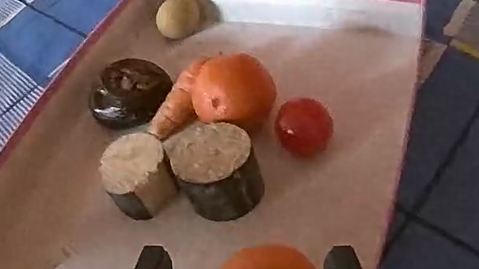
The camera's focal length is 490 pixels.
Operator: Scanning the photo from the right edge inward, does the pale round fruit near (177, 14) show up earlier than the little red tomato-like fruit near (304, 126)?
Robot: No.
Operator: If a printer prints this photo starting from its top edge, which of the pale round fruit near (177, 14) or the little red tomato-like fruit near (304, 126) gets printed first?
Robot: The pale round fruit.
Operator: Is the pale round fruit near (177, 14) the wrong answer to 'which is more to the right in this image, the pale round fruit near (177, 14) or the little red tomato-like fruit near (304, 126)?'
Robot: Yes.
